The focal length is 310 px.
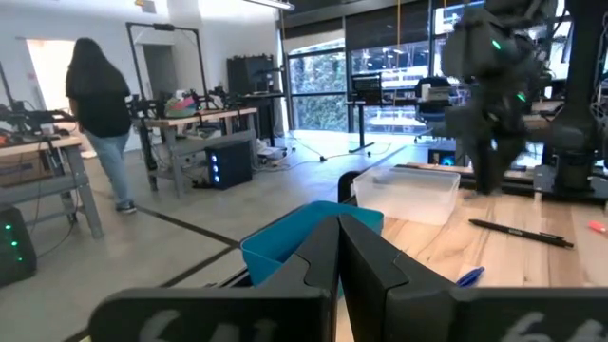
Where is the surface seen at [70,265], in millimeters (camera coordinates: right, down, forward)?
(-1565, 605, 2014)

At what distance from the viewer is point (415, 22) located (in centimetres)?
400.0

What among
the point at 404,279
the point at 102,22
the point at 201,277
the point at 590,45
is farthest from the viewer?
the point at 102,22

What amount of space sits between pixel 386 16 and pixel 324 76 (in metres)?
1.232

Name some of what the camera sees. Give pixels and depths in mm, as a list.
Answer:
- person (100, 113): 2272 mm

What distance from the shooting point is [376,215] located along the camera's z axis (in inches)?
17.93

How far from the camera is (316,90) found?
503.5 cm

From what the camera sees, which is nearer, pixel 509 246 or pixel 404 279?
pixel 404 279

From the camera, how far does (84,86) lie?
2.157m

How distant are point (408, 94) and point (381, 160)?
0.992 m

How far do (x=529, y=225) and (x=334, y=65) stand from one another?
4.586 meters

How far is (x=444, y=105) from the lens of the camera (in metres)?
3.528

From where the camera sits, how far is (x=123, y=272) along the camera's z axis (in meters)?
1.896

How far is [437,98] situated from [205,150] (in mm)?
2698

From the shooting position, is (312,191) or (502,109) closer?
(502,109)

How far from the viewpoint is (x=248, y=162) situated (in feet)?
11.298

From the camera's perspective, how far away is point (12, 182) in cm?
206.1

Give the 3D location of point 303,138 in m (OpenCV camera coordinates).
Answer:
(-0.064, -0.612, 5.275)
